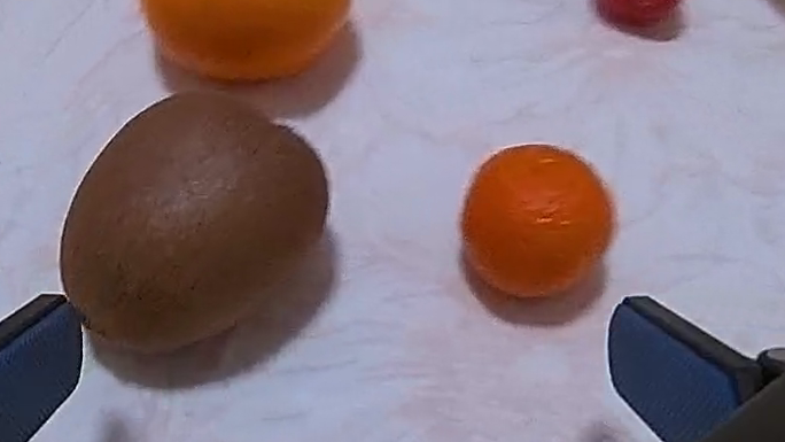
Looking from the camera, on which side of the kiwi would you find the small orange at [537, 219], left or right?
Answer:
right
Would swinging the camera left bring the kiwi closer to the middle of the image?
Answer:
yes
